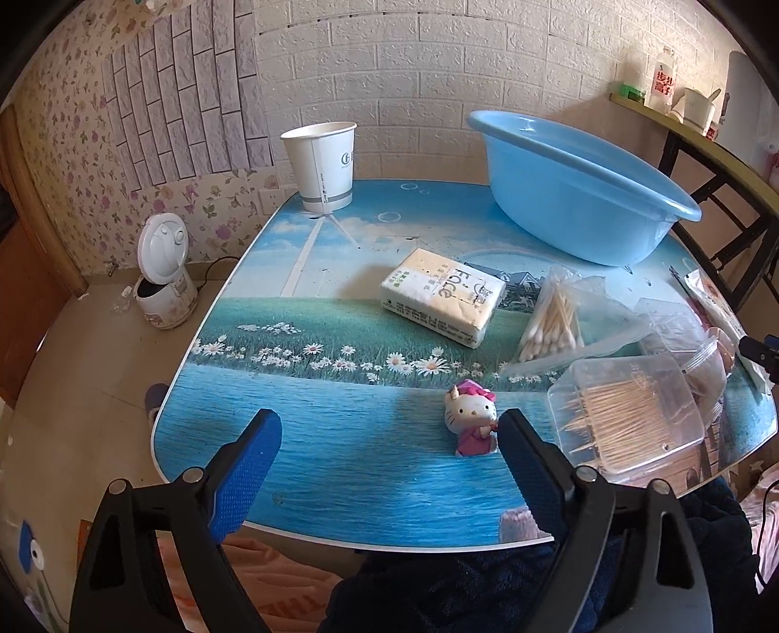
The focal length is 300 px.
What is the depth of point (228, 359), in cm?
16.6
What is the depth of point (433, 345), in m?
0.17
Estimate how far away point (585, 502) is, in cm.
5.2
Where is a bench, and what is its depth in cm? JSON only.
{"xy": [341, 468], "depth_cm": 12.6}
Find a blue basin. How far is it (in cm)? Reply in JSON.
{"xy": [575, 195], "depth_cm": 17.4}
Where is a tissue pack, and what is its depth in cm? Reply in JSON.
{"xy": [443, 296], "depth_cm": 16.4}
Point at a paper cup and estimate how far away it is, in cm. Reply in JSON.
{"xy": [324, 166], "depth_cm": 24.4}
